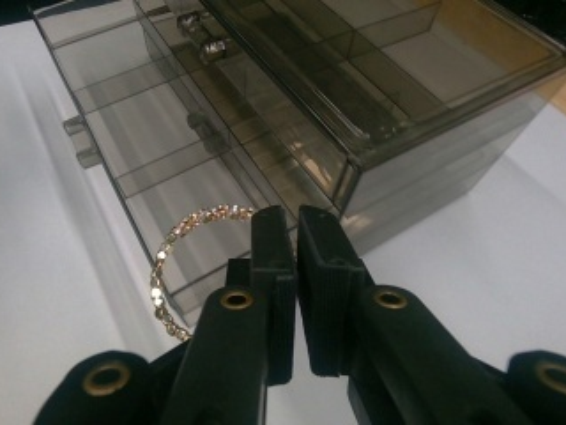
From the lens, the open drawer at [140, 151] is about 26 cm away.
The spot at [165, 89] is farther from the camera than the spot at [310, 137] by 14 cm.
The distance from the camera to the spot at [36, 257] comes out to 21 cm.
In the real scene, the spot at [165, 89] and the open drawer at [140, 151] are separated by 7 cm, point to point.
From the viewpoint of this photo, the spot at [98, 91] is 29 cm away.
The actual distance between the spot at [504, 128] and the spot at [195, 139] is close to 19 cm.
